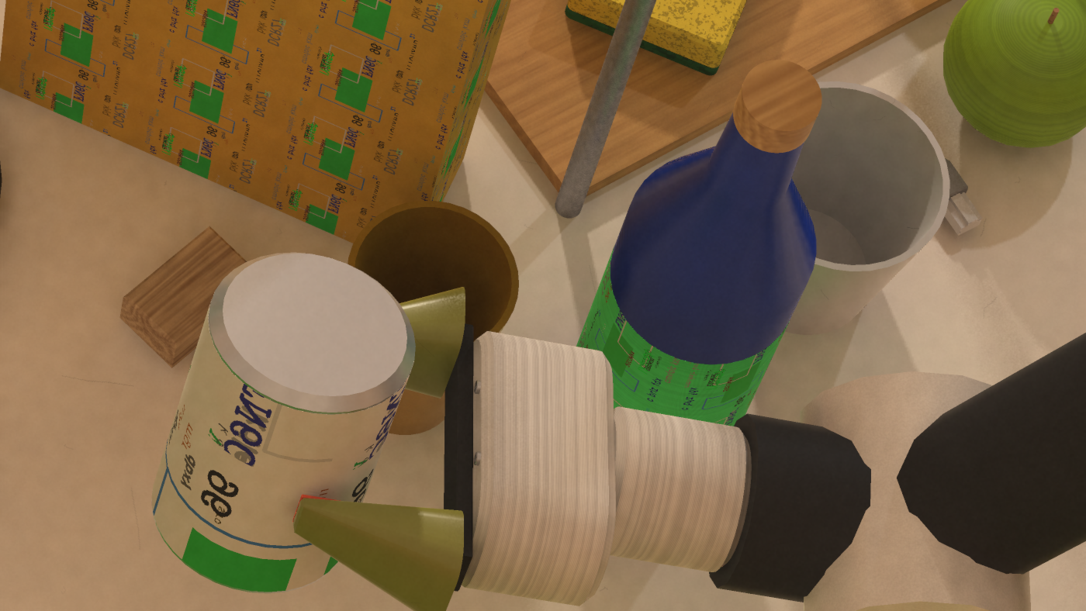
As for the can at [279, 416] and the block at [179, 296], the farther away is the block.
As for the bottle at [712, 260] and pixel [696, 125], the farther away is pixel [696, 125].
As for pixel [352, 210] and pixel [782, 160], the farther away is pixel [352, 210].
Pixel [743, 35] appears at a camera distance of 1.95 meters.
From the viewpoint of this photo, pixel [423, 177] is 1.81 meters away.
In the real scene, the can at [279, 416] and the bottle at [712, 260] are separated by 0.23 meters, point to point.
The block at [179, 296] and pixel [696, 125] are 0.25 meters apart.
